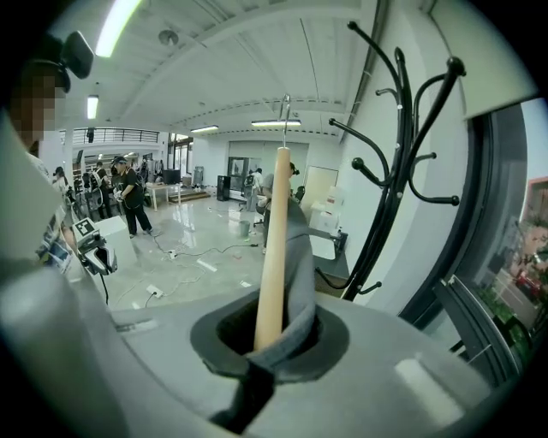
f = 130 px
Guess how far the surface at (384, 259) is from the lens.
I'd say 46.2 cm.
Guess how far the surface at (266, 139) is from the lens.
I'd say 423.9 cm.
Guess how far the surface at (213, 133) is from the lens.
I'd say 473.4 cm.
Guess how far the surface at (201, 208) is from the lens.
I'd say 384.5 cm.
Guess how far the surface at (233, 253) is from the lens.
I'd say 204.5 cm.
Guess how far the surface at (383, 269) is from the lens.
I'd say 45.1 cm.
